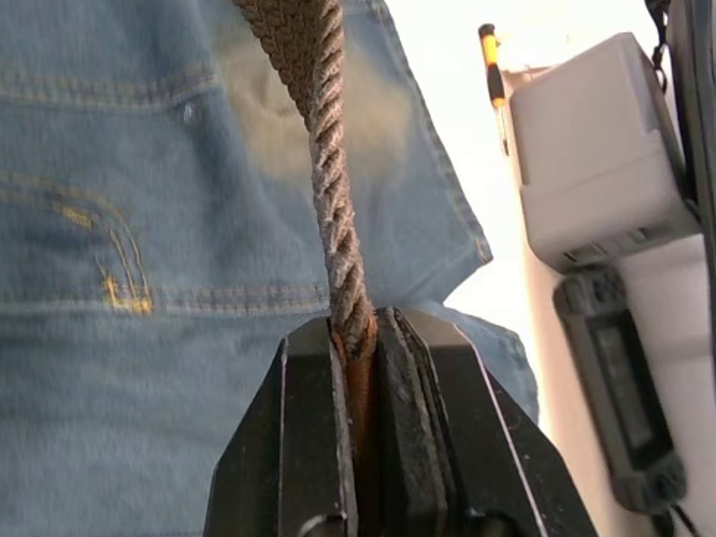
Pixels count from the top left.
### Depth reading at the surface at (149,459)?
18.9 centimetres from the camera.

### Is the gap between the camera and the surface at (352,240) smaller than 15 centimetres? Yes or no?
Yes

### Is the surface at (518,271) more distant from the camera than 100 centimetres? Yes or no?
No

